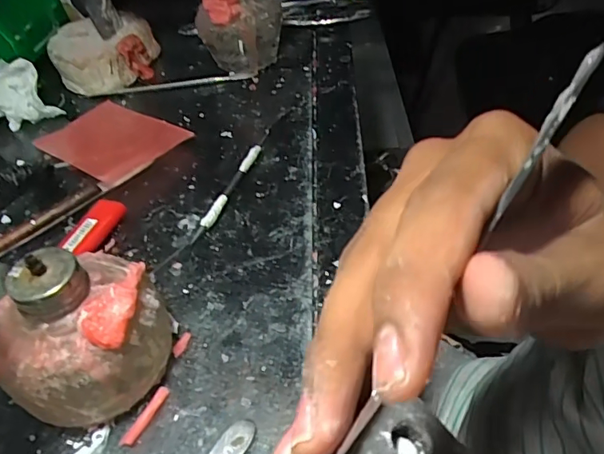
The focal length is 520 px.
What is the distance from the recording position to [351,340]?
5.28 inches

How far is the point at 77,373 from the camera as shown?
213 millimetres

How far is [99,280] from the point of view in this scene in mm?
231

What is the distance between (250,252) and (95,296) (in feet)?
0.343

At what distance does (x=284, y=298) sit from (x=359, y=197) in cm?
9.3

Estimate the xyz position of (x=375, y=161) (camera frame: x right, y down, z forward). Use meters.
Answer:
(0.069, -0.062, 0.489)

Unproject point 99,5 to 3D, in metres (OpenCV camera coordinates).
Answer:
(-0.175, -0.192, 0.447)

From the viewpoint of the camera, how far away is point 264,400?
23.9 centimetres

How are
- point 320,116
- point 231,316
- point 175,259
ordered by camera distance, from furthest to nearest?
point 320,116 > point 175,259 > point 231,316

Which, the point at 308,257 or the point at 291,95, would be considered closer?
the point at 308,257

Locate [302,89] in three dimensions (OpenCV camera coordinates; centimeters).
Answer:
(0.0, -11.4, 43.0)

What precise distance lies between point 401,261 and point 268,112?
1.035 feet

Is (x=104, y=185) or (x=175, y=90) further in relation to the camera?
(x=175, y=90)

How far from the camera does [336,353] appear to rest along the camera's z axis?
131mm

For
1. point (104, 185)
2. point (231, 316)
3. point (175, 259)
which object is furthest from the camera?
point (104, 185)

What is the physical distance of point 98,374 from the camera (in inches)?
8.48

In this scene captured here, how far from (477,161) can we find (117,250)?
249 mm

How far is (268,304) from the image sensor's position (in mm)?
279

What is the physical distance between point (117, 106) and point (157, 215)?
153 mm

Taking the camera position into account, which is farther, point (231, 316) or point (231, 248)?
point (231, 248)

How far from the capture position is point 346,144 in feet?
1.225

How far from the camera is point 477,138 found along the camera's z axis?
0.148 meters

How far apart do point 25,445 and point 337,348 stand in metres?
0.183
